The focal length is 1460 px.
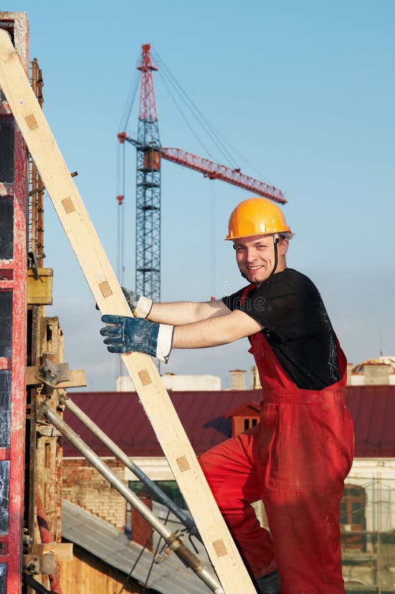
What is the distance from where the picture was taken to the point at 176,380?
76.8 meters

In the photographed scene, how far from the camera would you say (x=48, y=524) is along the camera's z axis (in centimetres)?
1714

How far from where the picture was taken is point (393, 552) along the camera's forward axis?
46886 millimetres

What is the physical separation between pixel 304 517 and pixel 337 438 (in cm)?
56

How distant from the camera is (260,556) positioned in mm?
9990

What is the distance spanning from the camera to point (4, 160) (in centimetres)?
1073

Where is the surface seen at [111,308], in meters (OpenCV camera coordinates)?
(-0.52, 0.07, 8.82)

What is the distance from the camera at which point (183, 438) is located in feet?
28.5

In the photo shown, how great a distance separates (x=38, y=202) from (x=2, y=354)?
16.6 ft

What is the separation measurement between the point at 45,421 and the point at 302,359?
5856 mm

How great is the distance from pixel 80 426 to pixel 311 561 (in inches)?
1783

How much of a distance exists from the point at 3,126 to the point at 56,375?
7.88ft

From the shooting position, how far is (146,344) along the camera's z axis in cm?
870

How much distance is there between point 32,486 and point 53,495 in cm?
508

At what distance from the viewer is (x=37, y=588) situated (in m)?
11.8

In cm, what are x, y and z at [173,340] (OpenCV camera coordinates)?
(-15, 26, 885)

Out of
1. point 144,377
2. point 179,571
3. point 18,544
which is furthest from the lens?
point 179,571

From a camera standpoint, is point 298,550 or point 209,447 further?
point 209,447

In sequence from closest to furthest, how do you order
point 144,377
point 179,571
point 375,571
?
point 144,377
point 179,571
point 375,571

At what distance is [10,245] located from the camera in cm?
1076

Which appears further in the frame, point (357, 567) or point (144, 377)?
point (357, 567)

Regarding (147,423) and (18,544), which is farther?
(147,423)

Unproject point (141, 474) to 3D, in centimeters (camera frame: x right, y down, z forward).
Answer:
(-48, 152, 1251)
